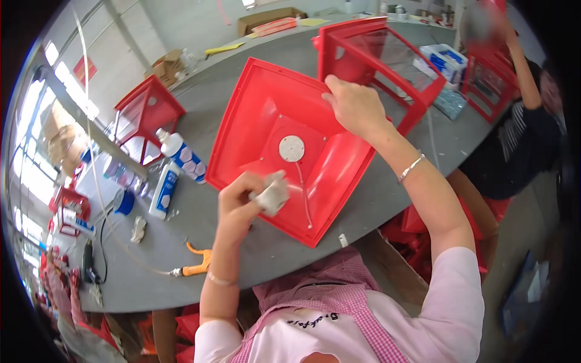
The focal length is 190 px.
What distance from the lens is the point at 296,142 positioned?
0.39 metres

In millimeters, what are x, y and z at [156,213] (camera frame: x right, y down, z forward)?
(-415, 101, 466)

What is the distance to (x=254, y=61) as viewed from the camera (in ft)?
1.02

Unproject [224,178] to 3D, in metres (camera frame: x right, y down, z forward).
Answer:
(-0.159, -0.007, 0.435)

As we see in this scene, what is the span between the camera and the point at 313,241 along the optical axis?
1.215 feet

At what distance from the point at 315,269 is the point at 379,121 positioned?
492mm

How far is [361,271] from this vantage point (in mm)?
457

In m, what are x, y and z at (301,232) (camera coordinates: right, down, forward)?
(0.024, 0.108, 0.380)

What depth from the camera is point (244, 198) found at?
0.972 feet

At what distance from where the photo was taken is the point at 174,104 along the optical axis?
2.312 ft

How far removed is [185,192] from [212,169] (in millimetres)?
204

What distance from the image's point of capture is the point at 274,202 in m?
0.27

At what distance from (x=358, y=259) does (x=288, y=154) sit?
14.56 inches

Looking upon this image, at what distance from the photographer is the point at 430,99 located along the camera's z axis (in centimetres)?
27.7

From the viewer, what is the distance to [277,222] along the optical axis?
0.38 metres
